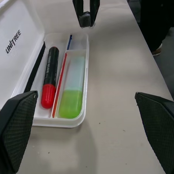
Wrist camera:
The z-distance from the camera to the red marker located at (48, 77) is 212 millimeters.
